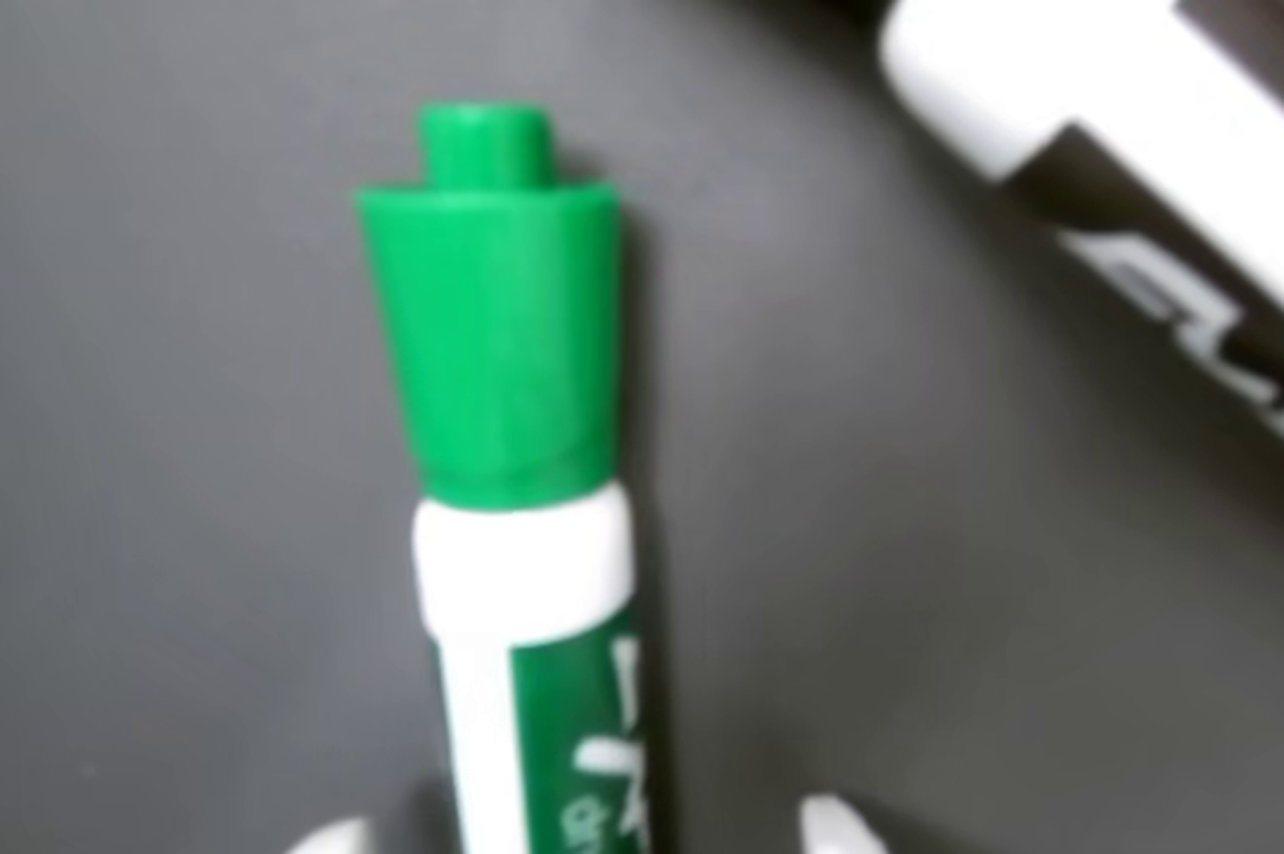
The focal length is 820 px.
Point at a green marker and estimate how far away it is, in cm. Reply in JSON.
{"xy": [494, 259], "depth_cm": 6.0}
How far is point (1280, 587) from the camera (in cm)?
7.3
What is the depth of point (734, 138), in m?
0.072
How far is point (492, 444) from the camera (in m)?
0.065
